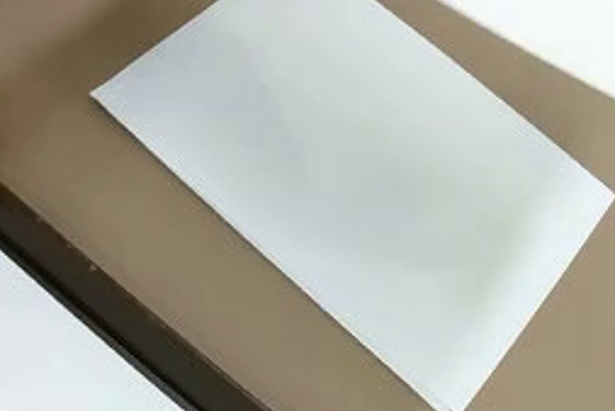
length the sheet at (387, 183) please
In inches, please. 11.7in
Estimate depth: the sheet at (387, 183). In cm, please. 55.9cm
